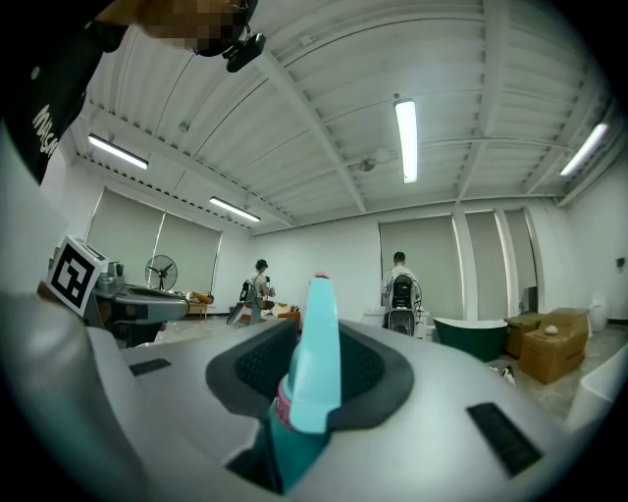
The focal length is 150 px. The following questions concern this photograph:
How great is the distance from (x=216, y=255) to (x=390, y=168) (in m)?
4.90

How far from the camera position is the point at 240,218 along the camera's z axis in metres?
4.12

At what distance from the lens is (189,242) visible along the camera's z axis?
344.8 cm

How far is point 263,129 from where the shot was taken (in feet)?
4.89

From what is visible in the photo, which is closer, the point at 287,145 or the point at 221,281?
the point at 287,145

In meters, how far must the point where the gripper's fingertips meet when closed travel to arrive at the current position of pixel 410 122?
1.74

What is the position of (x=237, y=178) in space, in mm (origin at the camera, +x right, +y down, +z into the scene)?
(-1410, -1255, 2393)

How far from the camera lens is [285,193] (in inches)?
113.56

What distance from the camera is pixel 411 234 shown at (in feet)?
8.83

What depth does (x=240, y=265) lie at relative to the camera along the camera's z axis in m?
4.57

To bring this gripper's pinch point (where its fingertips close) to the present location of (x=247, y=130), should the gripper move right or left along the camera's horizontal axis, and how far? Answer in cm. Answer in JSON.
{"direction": "left", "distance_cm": 83.4}

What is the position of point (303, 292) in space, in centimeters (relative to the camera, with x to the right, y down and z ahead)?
(-27.5, 108.0, 345.4)

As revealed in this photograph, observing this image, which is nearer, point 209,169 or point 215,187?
point 209,169

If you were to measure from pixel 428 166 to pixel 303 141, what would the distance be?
189.9cm

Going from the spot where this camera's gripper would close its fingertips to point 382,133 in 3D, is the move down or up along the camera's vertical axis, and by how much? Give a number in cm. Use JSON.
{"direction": "up", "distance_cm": 144.0}

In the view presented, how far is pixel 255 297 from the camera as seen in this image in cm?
226.3

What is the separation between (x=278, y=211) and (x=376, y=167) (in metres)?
2.37

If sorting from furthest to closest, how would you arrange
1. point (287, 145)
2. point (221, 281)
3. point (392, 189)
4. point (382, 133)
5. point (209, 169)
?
point (221, 281) > point (392, 189) > point (209, 169) > point (287, 145) > point (382, 133)

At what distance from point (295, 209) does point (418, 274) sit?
3.01 meters

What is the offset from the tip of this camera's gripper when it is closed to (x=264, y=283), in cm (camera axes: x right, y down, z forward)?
(-84.0, 55.4, 226.2)

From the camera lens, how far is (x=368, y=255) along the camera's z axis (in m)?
2.96

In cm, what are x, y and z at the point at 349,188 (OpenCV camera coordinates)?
(56.4, -96.1, 229.4)

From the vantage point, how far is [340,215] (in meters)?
3.33

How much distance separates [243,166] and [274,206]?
52.77 inches

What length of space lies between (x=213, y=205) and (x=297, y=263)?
2689 millimetres

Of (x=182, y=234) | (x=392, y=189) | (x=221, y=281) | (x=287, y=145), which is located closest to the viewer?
(x=287, y=145)

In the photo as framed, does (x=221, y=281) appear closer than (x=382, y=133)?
No
